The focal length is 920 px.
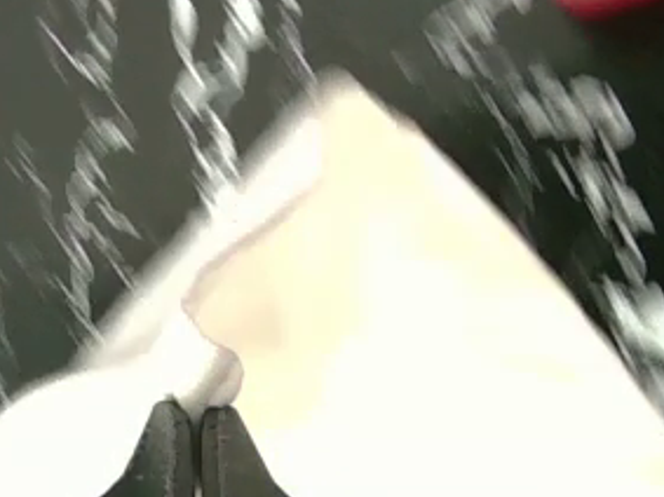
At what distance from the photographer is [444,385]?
318mm

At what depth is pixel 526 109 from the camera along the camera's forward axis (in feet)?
1.040

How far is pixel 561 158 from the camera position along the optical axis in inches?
12.26

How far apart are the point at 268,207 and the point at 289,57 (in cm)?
5.7

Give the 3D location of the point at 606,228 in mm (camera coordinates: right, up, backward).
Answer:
(86, 6, -305)

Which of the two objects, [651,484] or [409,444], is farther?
[409,444]

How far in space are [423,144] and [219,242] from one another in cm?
8.7

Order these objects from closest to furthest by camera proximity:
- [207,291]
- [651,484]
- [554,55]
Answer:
[651,484] → [554,55] → [207,291]

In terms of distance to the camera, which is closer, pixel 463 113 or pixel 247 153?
pixel 463 113

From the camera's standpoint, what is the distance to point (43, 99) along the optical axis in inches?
15.64

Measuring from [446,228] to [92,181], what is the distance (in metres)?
0.155

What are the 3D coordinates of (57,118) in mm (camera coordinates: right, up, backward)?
(-120, 57, -394)

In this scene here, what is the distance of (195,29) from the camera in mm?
369

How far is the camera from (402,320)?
32.5 centimetres

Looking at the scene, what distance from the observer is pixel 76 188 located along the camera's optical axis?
15.24 inches

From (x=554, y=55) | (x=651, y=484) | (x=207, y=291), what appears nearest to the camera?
(x=651, y=484)

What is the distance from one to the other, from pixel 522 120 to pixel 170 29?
14.7cm

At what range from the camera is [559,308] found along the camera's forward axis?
30.6 cm

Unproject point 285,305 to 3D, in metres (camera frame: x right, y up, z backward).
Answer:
(-0.018, -0.021, -0.339)

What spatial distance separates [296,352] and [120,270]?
9.0cm

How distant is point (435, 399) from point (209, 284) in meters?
0.097

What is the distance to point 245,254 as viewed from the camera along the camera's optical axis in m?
0.349

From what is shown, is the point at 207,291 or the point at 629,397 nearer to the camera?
the point at 629,397
